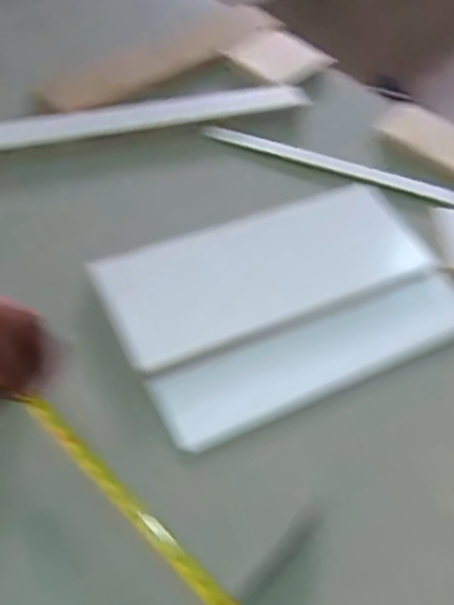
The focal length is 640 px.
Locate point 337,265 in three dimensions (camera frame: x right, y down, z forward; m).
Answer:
(0.156, -0.053, 0.898)

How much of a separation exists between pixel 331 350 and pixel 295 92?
1.649 feet

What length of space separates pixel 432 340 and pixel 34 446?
0.45 m

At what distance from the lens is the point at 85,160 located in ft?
3.06

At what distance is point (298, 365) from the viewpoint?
0.70 m

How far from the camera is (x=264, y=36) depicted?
1140 millimetres

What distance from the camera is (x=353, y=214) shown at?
2.928ft

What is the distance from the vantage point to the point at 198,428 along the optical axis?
63.9 centimetres

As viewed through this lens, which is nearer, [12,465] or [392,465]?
[12,465]

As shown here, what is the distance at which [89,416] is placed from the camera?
0.63 meters

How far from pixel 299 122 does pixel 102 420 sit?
0.61 m

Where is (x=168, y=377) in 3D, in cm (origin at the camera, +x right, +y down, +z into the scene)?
(-6.2, 7.9, 66.8)

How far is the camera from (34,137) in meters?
0.92

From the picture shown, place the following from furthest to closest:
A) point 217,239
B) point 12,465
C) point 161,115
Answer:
point 161,115
point 217,239
point 12,465

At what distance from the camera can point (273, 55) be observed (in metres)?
1.18

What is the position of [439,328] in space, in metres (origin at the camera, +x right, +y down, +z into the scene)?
(0.249, 0.030, 0.747)

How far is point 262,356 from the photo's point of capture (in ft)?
2.30

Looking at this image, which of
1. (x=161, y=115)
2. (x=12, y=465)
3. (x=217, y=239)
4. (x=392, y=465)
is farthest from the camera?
(x=161, y=115)

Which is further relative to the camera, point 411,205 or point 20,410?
point 411,205

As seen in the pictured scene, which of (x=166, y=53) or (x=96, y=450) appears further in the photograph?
(x=166, y=53)

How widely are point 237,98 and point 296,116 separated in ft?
0.33

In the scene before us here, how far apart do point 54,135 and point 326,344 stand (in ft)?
1.68

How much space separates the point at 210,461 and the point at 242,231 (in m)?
0.34
